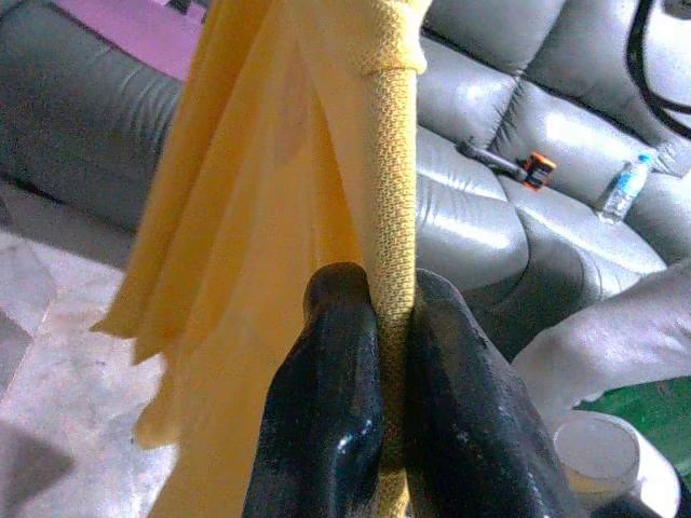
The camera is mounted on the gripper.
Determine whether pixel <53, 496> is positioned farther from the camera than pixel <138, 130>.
No
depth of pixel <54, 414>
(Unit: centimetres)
71.3 centimeters
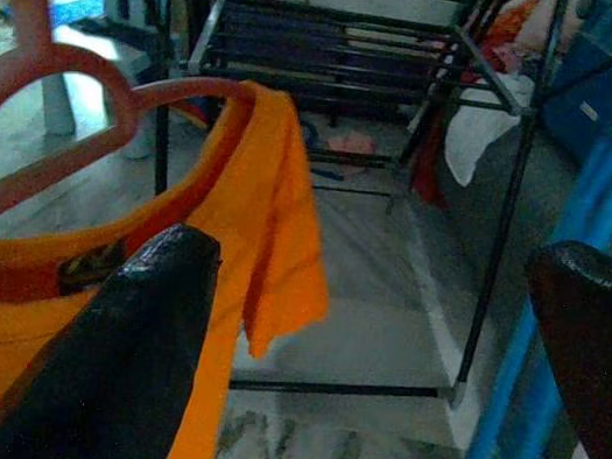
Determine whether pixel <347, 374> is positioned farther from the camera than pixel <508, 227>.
Yes
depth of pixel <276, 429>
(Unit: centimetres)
77.6 centimeters
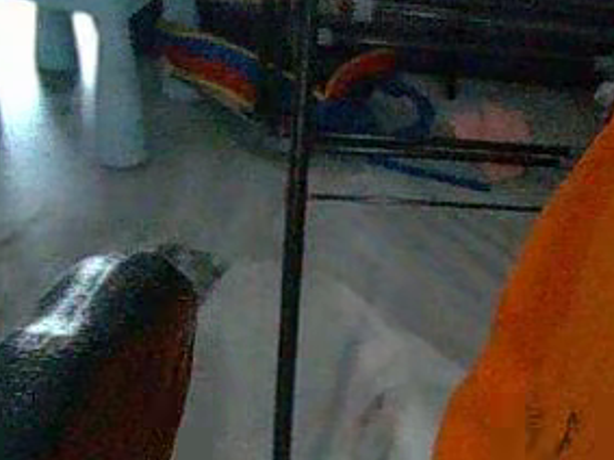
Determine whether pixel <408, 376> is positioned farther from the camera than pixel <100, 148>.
No
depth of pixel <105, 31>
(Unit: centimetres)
120.1 centimeters
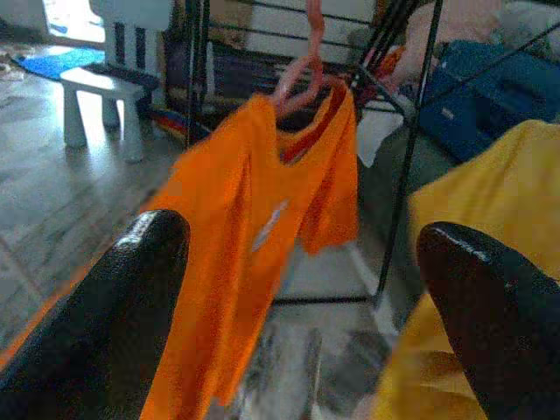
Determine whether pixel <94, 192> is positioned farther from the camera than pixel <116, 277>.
Yes
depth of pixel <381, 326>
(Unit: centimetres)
94.4 centimeters
